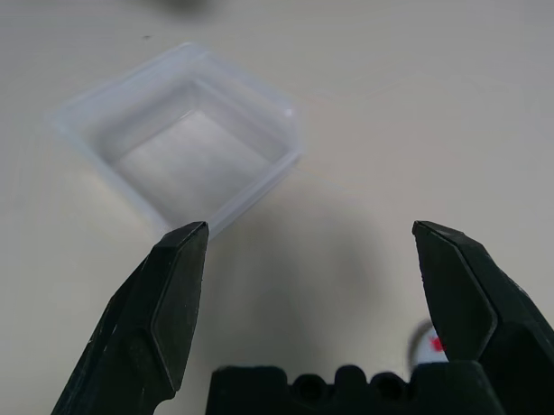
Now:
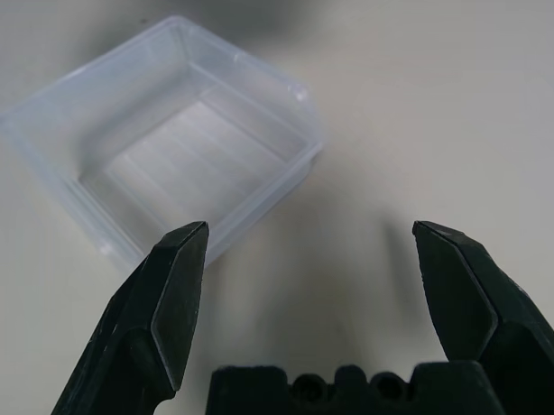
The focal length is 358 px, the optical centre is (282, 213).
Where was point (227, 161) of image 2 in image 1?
[224, 160]
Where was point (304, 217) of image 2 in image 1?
[284, 207]
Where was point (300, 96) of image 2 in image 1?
[288, 113]
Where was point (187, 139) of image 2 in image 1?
[191, 140]
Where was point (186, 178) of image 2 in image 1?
[190, 171]
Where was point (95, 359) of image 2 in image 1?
on the gripper
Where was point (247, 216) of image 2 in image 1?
[240, 204]
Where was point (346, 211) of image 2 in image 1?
[317, 204]
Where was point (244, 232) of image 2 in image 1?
[237, 216]
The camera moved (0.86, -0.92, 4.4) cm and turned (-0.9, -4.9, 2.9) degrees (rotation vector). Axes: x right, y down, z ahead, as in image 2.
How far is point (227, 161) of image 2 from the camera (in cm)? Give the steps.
Same point in image 1: (224, 160)
Lens distortion: small
Without the rotation = (224, 160) rotated by (0.9, 4.9, -2.9) degrees = (252, 157)
Disparity in x = 252 - 227 = 25 px
Pixels from centre = 252 - 282 = -30 px
Depth = (focal length · move right - pixels from centre · move ahead) / disparity = (358 · 0.86 - (-30) · 4.4) / 25 = (307.88 - (-132)) / 25 = 439.88 / 25 = 17.6 cm
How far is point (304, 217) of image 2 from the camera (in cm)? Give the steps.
Same point in image 1: (284, 207)
Lens distortion: small
Without the rotation = (284, 207) rotated by (0.9, 4.9, -2.9) degrees = (314, 200)
Disparity in y = 200 - 217 = -17 px
Pixels from centre = 200 - 213 = -13 px
Depth = (focal length · move down - pixels from centre · move ahead) / disparity = (358 · (-0.92) - (-13) · 4.4) / (-17) = (-329.36 - (-57.2)) / (-17) = -272.16 / (-17) = 16.0 cm
